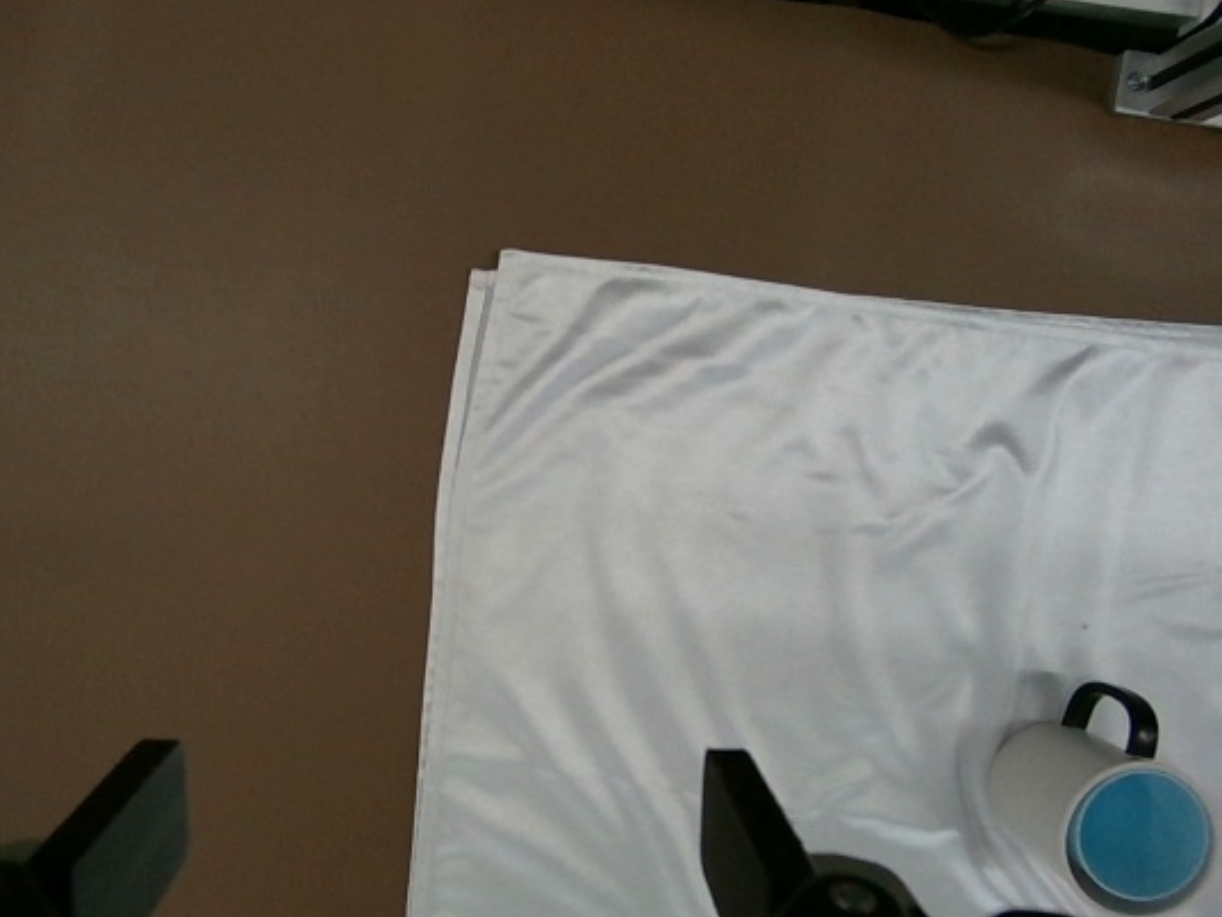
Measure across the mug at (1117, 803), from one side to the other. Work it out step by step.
Physical span ≈ 8.9 cm
Opposite edges: (1040, 859), (1165, 769)
Apparent span = √((1165 − 1040)² + (859 − 769)²) = 154 px
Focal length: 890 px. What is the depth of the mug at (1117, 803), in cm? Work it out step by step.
Distance from the camera = focal length × physical span / apparent span = 890 × 8.9 / 154 = 51.4 cm
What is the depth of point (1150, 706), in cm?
53.4
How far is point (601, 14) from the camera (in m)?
0.577
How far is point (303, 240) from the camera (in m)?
0.580
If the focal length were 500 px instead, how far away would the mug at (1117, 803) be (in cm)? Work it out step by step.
Distance from the camera = focal length × physical span / apparent span = 500 × 8.9 / 154 = 28.9 cm
